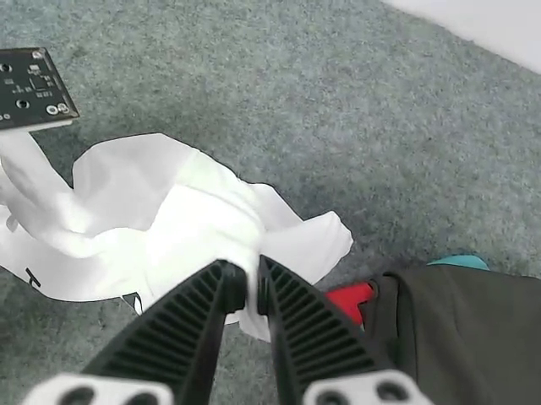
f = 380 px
[request] At what distance from the camera does the point at (494, 245) appear, in centimetres?
[reply] 37.9
[request] At what distance from the camera does the point at (356, 42) appear, in centimetres?
[reply] 39.4
[request] At what distance from the camera does the point at (448, 41) appear, in centimetres?
[reply] 41.6
[request] At what distance from the camera does the point at (517, 93) appear, in centimetres?
[reply] 42.1
[request] At what distance from the camera does the point at (517, 234) appear, in centimetres?
[reply] 38.6
[request] At what distance from the camera does the point at (256, 277) appear, in centimetres?
[reply] 13.2
[request] Next, the distance between the point at (494, 245) and the point at (150, 78). (in centimetres)
[reply] 36.5
